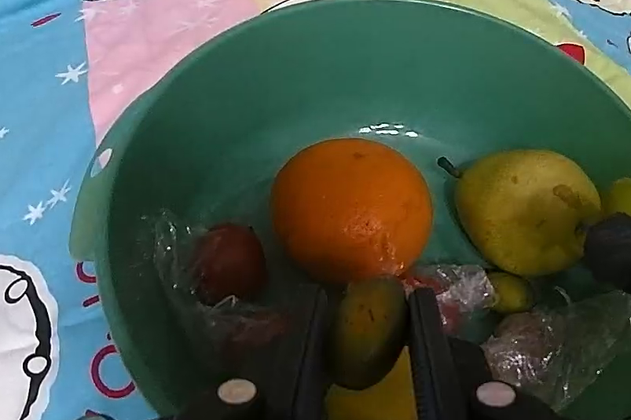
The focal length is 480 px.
To put the green bowl seen at <185, 139> at the image centre by sliding the object itself, should it move right or left? Right
From the camera's view, the yellow pear is not on which side of the dark red fruit seen at <232, 262>: left or right? Left
Which one would be too big for the other's tight-fitting case, the yellow pear or the dark red fruit seen at <232, 262>? The yellow pear
On a centred gripper, which side is a bumper pad against the green bowl seen at <185, 139> least needed, left or right? Right
If the dark red fruit seen at <232, 262> and the yellow pear were moved into a crowded drawer, which would need the larger clear patch, the yellow pear or the dark red fruit seen at <232, 262>? The yellow pear
If the picture were mirrored horizontally, on which side of the yellow pear would the dark red fruit seen at <232, 262> show up, right or left? Right
